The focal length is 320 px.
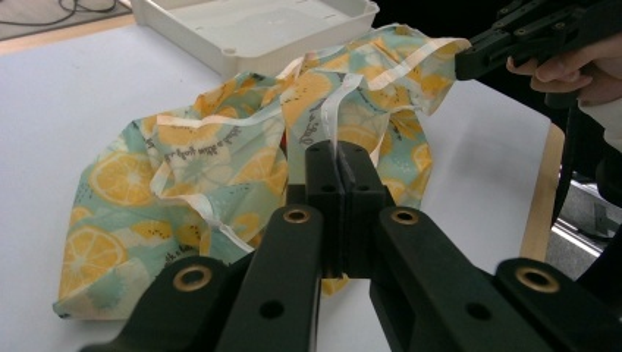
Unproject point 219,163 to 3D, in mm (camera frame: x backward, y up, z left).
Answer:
(-202, 8, 58)

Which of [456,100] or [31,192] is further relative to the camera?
[456,100]

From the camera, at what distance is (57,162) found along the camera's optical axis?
246 mm

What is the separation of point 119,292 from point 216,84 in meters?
0.246

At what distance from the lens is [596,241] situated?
52.20 inches

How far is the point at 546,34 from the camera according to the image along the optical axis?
228 millimetres

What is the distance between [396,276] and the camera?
6.7 cm

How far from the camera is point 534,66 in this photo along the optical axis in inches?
10.87

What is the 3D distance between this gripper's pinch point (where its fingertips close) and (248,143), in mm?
105

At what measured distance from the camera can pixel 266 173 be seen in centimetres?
19.5

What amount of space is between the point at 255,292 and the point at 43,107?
12.92 inches

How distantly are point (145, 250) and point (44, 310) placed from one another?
0.198ft

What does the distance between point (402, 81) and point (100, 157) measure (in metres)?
0.227

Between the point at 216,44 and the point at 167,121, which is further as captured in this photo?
the point at 216,44

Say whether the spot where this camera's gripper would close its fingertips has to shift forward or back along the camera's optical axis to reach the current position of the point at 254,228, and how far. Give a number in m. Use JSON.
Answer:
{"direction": "forward", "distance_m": 0.083}

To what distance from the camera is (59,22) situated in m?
1.452

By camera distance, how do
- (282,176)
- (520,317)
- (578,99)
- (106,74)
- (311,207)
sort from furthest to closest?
(106,74), (578,99), (282,176), (311,207), (520,317)

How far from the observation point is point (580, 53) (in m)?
0.236

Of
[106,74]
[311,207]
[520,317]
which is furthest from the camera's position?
[106,74]

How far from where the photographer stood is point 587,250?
1.275 meters

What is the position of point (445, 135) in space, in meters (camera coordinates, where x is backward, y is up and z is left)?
(-0.385, 0.049, -0.163)

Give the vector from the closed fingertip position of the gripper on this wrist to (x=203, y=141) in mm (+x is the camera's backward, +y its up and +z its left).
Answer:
(-98, 18, 74)

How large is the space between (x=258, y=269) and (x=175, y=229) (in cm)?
17.2

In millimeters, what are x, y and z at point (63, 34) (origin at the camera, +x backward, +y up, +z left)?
(-381, 171, 299)

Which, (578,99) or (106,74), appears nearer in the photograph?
(578,99)

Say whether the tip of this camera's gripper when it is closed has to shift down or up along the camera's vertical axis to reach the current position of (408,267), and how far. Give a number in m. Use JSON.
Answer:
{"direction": "down", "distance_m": 0.022}

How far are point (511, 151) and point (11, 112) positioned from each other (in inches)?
20.43
